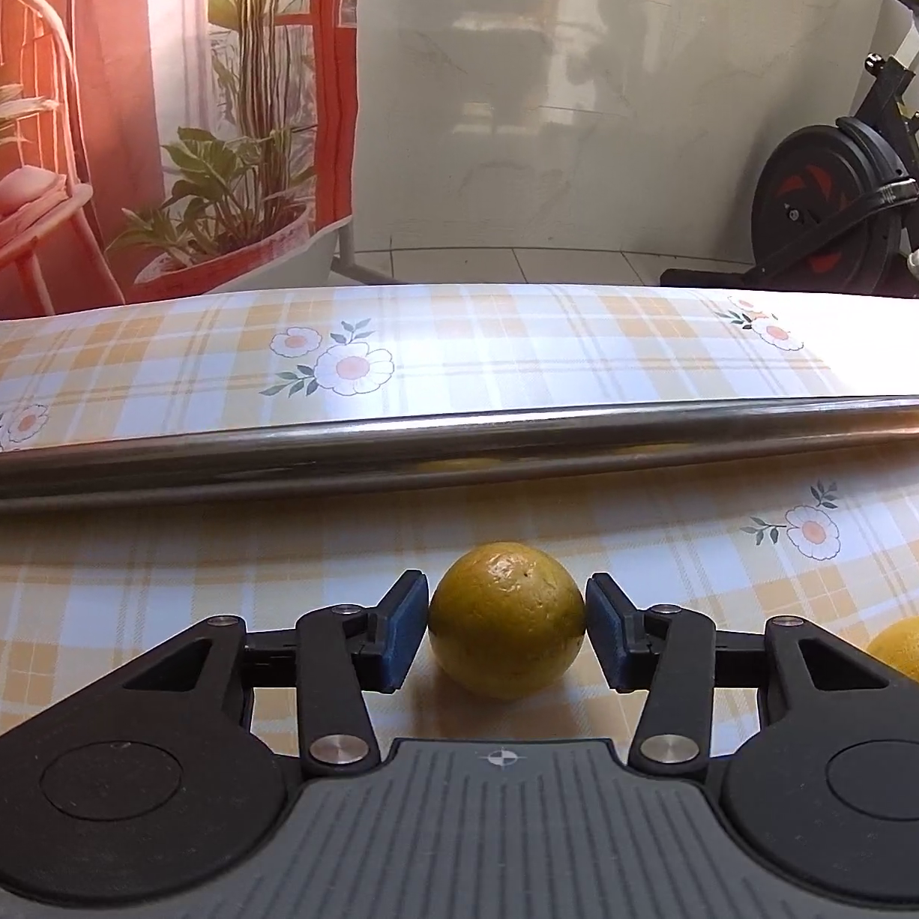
For the dull yellow-orange round fruit at x=507, y=609, the width is 4 centimetres.
The long metal pole and the dull yellow-orange round fruit at x=507, y=609 differ in depth, and the closer of them is the dull yellow-orange round fruit.
Judging by eye, the exercise bike at x=845, y=217 is 92 centimetres from the camera.
